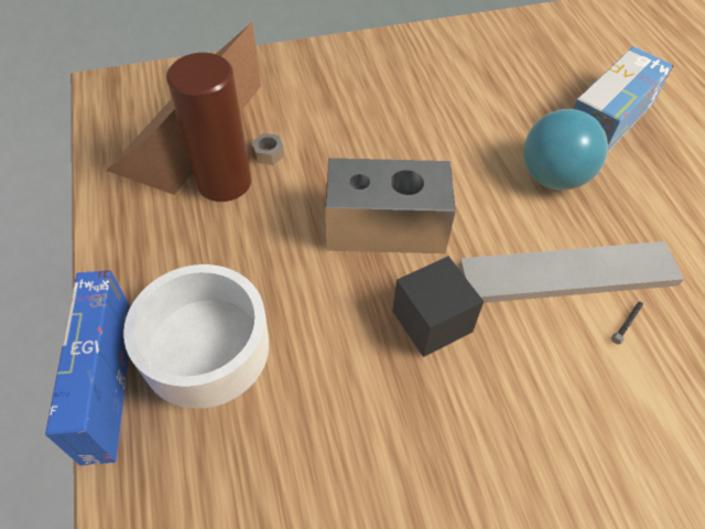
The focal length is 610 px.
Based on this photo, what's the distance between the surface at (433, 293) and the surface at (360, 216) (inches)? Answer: Approximately 2.1 inches
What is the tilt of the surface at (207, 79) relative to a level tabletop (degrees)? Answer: Approximately 0°
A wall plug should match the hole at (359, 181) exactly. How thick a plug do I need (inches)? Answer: Approximately 0.4 inches
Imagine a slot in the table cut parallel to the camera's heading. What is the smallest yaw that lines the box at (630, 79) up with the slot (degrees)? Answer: Approximately 41°
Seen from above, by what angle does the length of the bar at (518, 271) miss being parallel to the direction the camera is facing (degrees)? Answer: Approximately 83°
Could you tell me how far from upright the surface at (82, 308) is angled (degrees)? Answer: Approximately 90°
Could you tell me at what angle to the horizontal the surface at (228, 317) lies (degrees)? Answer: Approximately 0°
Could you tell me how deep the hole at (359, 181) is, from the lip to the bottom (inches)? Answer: Approximately 0.3 inches
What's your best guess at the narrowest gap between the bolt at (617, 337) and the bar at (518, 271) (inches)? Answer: Approximately 0.3 inches
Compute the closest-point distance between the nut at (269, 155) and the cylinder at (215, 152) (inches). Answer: Approximately 0.3 inches
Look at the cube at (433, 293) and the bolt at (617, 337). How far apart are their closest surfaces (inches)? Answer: Approximately 2.5 inches
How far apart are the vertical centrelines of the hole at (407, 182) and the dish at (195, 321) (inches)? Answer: Approximately 4.7 inches
